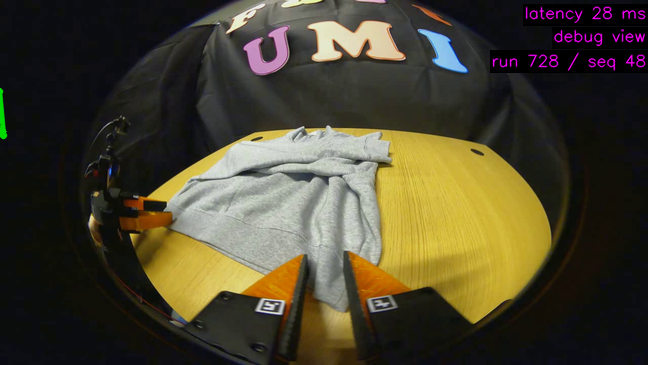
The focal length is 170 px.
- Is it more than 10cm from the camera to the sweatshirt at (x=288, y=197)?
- Yes
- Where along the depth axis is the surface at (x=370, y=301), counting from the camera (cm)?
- 6cm
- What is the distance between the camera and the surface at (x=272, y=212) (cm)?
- 20cm
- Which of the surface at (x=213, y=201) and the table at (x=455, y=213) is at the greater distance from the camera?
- The surface at (x=213, y=201)
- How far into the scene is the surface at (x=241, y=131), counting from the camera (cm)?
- 77cm
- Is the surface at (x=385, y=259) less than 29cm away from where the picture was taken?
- Yes
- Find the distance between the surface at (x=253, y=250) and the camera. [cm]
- 15cm
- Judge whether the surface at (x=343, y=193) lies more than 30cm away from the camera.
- No
